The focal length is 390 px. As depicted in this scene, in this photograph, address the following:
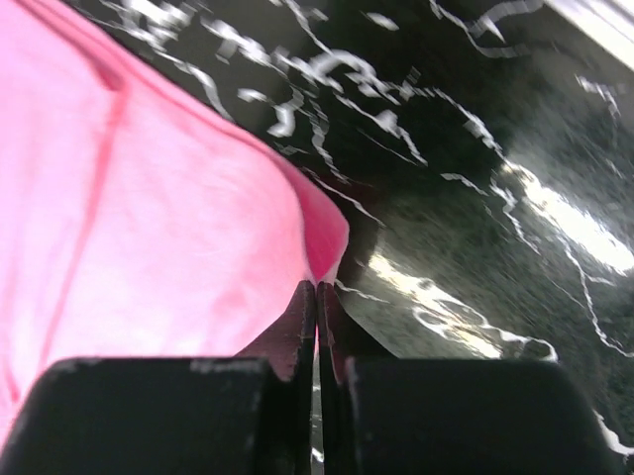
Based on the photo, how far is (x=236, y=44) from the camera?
18.1 centimetres

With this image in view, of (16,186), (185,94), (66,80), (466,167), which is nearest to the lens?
(466,167)

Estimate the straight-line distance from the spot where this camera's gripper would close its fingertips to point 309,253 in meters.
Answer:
0.06

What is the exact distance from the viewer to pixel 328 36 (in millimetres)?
166

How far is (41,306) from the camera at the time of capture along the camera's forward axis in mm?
331

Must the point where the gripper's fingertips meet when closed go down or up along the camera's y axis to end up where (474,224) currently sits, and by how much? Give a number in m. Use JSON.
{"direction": "up", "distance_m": 0.027}

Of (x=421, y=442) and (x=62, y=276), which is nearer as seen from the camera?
(x=421, y=442)

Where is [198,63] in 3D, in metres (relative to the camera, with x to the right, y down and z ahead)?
(-0.061, -0.088, 0.191)

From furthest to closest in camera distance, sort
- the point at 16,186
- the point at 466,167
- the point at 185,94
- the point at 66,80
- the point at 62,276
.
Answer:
the point at 62,276
the point at 16,186
the point at 66,80
the point at 185,94
the point at 466,167

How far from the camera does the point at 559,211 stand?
16.1 centimetres

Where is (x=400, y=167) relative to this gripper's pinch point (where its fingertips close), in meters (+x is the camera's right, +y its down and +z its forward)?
(0.038, -0.053, 0.028)

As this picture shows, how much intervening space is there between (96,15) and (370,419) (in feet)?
0.81

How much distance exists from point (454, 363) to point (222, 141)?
0.636 feet

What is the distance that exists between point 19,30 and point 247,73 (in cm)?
14.4

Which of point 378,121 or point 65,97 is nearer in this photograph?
point 378,121

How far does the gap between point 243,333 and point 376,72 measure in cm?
18.0

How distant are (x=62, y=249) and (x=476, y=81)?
0.992 ft

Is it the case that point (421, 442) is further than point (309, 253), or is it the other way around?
point (309, 253)

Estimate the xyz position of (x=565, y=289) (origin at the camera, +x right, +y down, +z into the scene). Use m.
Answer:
(0.110, 0.021, 0.172)

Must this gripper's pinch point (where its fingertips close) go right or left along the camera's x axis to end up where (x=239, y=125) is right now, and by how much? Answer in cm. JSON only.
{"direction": "left", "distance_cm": 4.0}

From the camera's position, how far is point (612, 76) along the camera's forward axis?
0.14 m

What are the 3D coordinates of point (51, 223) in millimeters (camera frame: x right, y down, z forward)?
(-200, -14, 284)

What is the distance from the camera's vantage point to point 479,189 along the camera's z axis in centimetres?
16.9

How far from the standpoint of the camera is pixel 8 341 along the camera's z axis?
0.37m

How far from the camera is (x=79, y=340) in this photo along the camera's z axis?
335mm

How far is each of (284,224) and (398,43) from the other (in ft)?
0.34

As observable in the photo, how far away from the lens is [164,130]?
0.22 m
